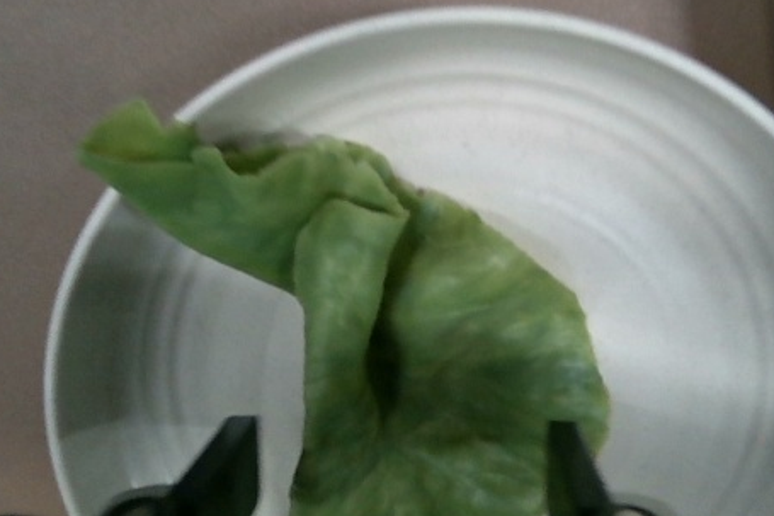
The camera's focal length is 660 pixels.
The beige plate @ (711, 244) is the target; the vertical direction the lettuce needs to travel in the image is up.
For the beige plate @ (711, 244) to get to the lettuce, it must be dragged across the image to the left.
